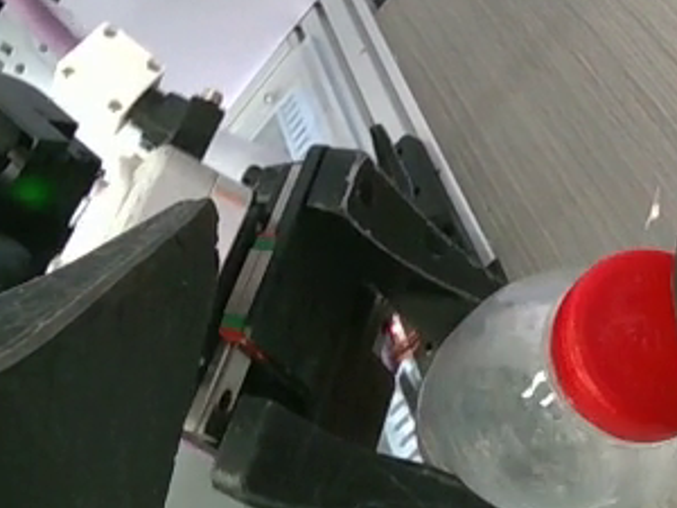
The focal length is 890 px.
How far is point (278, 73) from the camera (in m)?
0.798
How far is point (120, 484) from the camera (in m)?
0.107
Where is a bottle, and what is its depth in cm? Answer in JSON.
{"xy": [596, 407], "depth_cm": 14.5}
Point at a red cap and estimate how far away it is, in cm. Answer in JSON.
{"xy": [621, 371], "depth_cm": 14.5}
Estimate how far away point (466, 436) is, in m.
0.216
